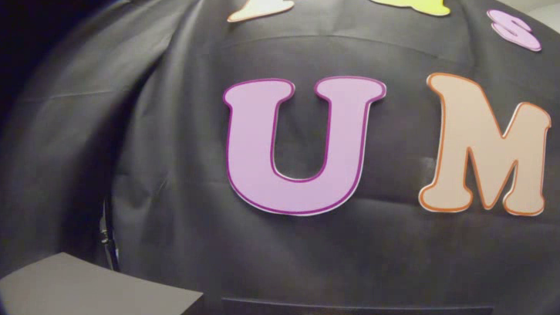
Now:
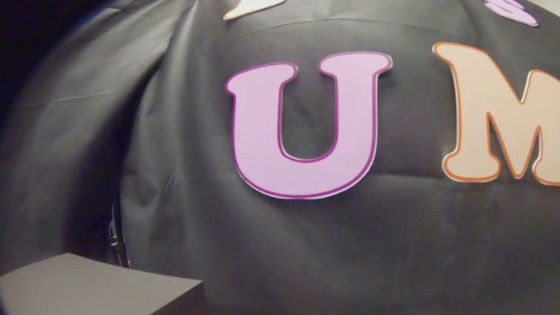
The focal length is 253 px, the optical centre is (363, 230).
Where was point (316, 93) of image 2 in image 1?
[311, 113]
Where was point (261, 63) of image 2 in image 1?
[260, 77]
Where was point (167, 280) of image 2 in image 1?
[173, 291]
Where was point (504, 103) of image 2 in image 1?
[487, 137]
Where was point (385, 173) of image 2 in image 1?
[366, 198]
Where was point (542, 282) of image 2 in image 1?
[503, 299]
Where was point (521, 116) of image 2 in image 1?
[500, 150]
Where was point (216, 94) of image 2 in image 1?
[213, 100]
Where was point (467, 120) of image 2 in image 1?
[447, 154]
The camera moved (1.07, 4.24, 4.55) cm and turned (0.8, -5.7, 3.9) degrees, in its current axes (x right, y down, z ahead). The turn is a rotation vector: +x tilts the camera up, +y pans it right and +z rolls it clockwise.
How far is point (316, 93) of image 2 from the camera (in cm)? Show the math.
In image 1: (311, 113)
Lens distortion: too large to triangulate
Estimated depth ≈ 35.4 cm
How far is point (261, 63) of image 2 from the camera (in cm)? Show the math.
In image 1: (260, 77)
Lens distortion: too large to triangulate
Estimated depth ≈ 33.8 cm
